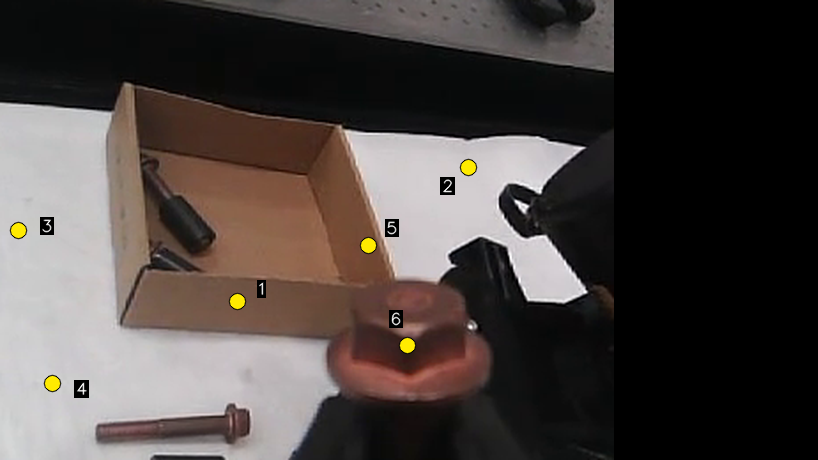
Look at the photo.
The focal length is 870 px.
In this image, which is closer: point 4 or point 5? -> Point 4.
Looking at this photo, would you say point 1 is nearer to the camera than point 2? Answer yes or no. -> Yes.
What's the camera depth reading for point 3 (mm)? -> 495 mm.
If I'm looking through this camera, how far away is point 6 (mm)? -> 100 mm.
